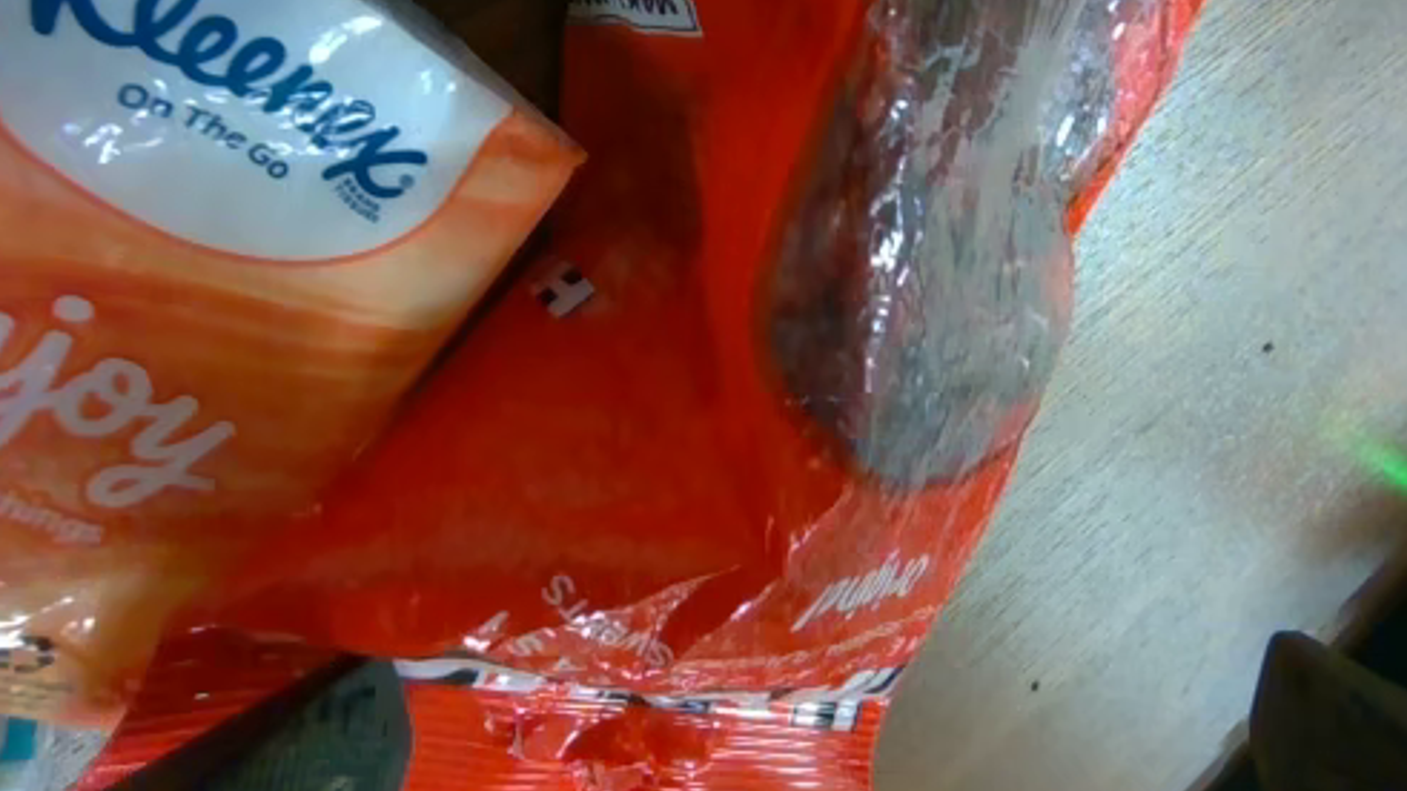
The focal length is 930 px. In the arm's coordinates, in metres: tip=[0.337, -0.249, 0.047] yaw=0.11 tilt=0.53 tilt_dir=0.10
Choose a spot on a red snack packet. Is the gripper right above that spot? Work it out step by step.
Red snack packet: pixel (657, 514)
Where the gripper would land: (788, 638)
Gap right in the picture ≈ -0.010 m
Gap up in the picture ≈ 0.015 m
Picture right, in the arm's axes = (cos(yaw), sin(yaw)) = (cos(0.11), sin(0.11)) = (0.994, 0.110)
Picture up, in the arm's axes = (-sin(yaw), cos(yaw)) = (-0.110, 0.994)
Move = gap right × picture right + gap up × picture up = -0.010 × (0.994, 0.110) + 0.015 × (-0.110, 0.994) = (-0.012, 0.014) m
Goal = tip + move = (0.337, -0.249) + (-0.012, 0.014) = (0.325, -0.235) m
Distance to move = √((-0.012)² + 0.014²) = 0.018 m
Lined up (within 0.02 m)? 0.018 < 0.02, so yes
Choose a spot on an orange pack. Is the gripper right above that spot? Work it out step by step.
Orange pack: pixel (239, 181)
Where the gripper would land: (788, 638)
Gap right in the picture ≈ -0.040 m
Gap up in the picture ≈ 0.051 m
Picture right, in the arm's axes = (cos(yaw), sin(yaw)) = (cos(0.11), sin(0.11)) = (0.994, 0.110)
Picture up, in the arm's axes = (-sin(yaw), cos(yaw)) = (-0.110, 0.994)
Move = gap right × picture right + gap up × picture up = -0.040 × (0.994, 0.110) + 0.051 × (-0.110, 0.994) = (-0.045, 0.046) m
Goal = tip + move = (0.337, -0.249) + (-0.045, 0.046) = (0.292, -0.203) m
Distance to move = √((-0.045)² + 0.046²) = 0.064 m
Lined up (within 0.02 m)? 0.064 ≥ 0.02, so no
